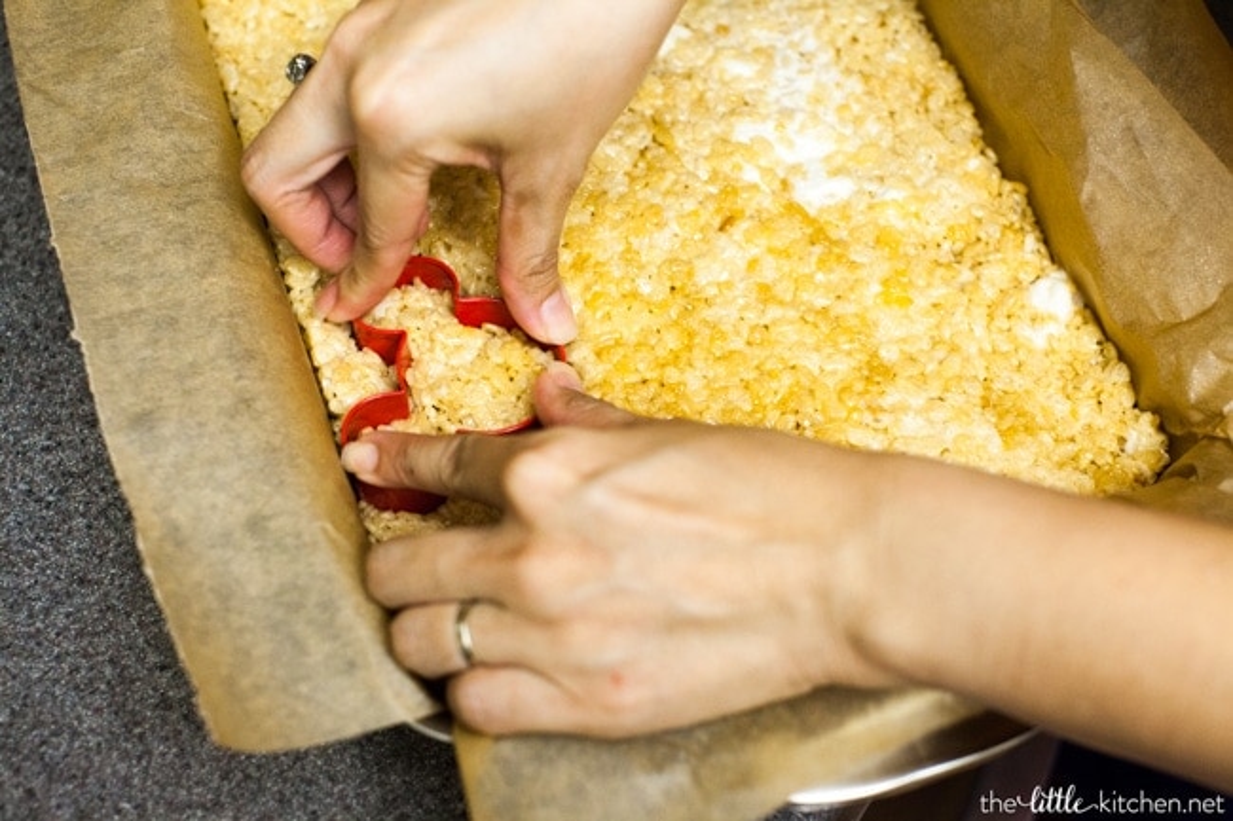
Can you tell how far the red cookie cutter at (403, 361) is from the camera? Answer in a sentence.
That's 59.4 cm.
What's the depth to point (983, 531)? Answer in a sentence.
I'd estimate 48.0 cm.
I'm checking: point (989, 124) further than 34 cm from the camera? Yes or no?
Yes.
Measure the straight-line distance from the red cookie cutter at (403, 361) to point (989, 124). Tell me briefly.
~21.2 cm
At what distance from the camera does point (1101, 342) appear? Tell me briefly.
Somewhere near 62.2 cm.
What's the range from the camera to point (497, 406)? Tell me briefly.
Approximately 59.1 cm.
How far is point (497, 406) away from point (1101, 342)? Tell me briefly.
Straight line: 18.6 cm.
